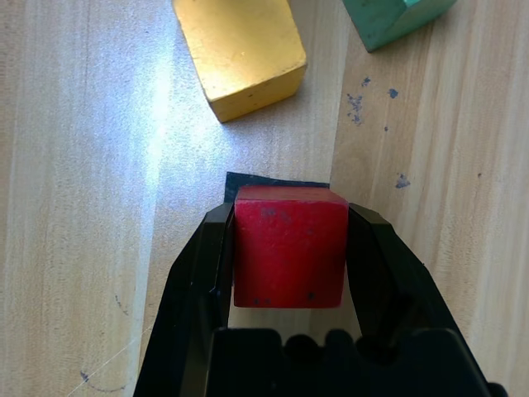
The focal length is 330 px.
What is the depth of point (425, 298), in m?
0.08
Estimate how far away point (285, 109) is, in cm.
15.4
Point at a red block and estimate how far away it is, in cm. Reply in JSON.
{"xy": [291, 229], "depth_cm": 11.6}
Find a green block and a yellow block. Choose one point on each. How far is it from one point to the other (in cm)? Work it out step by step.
Green block: at (383, 21), depth ~ 13.6 cm
Yellow block: at (245, 45), depth ~ 11.9 cm
Difference in the image plane ~ 6.0 cm
Depth difference = 13.6 - 11.9 = 1.7 cm
Total distance = sqrt(difference in the image plane**2 + depth difference**2) = sqrt(6.0**2 + 1.7**2) = 6.2 cm
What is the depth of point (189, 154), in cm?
15.5
